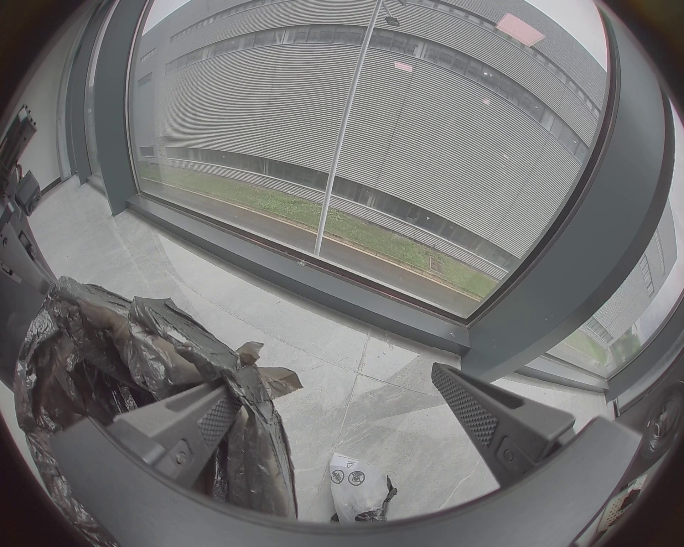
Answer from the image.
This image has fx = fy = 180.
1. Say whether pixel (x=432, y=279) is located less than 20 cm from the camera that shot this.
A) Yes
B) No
B
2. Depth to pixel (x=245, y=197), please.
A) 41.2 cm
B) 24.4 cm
A
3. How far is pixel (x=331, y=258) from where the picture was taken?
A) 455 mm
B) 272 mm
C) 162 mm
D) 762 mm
A
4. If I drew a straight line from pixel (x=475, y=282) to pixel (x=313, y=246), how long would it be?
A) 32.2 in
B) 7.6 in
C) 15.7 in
C
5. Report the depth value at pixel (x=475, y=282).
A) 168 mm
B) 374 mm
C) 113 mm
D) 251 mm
B
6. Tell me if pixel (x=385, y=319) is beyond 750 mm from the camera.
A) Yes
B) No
B
